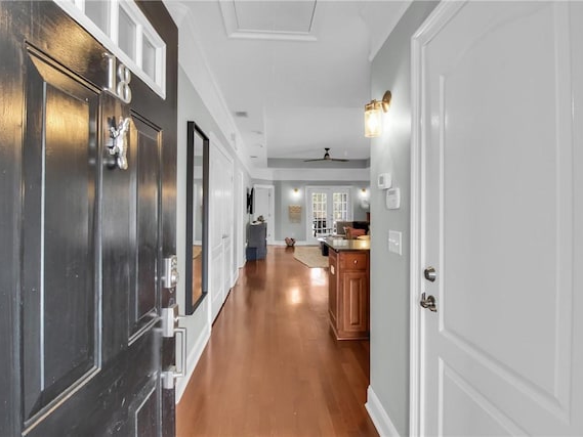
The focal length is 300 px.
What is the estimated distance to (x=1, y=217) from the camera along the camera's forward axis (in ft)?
1.40

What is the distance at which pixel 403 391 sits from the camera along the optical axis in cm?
148

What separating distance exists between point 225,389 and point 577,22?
2479 mm

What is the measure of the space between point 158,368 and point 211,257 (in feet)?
7.40

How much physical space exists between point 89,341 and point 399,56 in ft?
5.62

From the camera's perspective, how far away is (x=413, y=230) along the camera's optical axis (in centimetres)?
134

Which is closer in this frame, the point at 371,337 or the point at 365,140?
the point at 371,337

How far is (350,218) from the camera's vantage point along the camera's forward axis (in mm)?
10479

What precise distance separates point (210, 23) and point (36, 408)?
7.41ft

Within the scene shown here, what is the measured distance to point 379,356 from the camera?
5.96 feet

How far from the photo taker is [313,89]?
10.7ft

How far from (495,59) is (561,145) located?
36cm

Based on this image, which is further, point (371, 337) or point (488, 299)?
point (371, 337)

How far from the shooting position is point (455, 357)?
1.08 m

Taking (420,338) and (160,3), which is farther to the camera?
(420,338)

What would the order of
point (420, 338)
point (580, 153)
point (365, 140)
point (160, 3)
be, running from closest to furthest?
point (580, 153), point (160, 3), point (420, 338), point (365, 140)

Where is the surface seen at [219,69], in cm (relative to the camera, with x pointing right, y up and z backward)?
(-65, 136, -274)

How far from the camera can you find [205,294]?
2.82 meters

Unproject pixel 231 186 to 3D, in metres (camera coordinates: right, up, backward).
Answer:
(-0.92, 0.48, -4.60)

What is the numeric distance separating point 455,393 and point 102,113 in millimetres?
1380

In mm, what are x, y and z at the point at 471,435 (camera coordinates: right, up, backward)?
(599, -721, -999)

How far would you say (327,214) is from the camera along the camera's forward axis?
10.5m

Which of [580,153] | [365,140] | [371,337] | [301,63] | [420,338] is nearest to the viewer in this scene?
[580,153]
